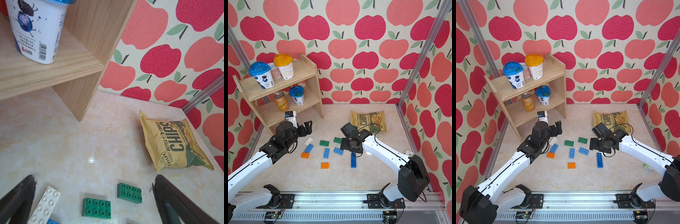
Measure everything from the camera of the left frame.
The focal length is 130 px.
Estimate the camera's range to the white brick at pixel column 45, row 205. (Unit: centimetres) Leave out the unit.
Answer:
24.2
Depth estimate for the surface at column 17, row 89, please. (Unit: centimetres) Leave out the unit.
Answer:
15.1
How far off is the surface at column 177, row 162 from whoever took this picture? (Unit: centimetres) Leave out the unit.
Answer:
44.7
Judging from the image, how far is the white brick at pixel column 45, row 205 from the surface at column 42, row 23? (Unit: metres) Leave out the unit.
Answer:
0.304
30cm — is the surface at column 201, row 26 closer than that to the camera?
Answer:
nope
